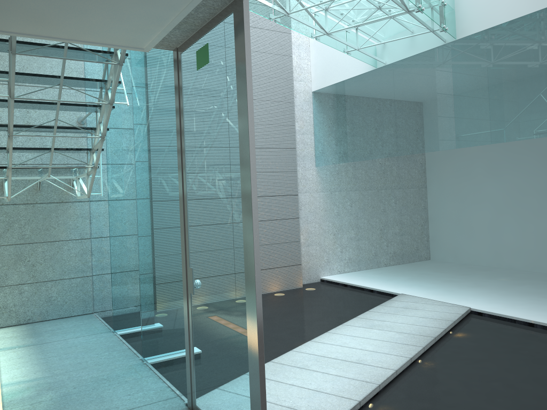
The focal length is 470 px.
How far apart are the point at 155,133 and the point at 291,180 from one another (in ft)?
11.1

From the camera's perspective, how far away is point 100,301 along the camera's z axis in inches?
188

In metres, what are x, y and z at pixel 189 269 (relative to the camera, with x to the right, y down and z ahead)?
(-0.47, 0.45, 2.62)

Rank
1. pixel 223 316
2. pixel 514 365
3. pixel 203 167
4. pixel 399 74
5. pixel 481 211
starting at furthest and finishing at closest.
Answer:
pixel 481 211 → pixel 399 74 → pixel 514 365 → pixel 203 167 → pixel 223 316

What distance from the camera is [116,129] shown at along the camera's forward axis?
3.97 m

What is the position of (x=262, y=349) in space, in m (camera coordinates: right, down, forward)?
(-0.05, 0.67, 1.97)

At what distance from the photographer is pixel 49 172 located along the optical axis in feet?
13.3

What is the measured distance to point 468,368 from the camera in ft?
10.7

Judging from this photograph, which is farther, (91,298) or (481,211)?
(481,211)

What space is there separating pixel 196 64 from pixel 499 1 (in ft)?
10.6

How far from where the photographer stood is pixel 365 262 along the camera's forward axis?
7.18 m

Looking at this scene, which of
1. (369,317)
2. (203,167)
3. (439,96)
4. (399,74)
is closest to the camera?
(203,167)

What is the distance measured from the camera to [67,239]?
5.00m

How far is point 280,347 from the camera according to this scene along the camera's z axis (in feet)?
12.7

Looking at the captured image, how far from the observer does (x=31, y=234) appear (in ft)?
15.8

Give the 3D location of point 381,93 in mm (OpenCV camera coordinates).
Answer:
(1278, -1122, 5595)

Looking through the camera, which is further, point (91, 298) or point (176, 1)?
point (91, 298)

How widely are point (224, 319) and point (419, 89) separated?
3782mm

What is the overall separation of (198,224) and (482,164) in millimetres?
5773

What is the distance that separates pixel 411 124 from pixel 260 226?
2216mm

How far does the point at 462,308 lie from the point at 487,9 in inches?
112

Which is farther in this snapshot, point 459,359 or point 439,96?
point 439,96

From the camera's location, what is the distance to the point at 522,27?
13.5ft
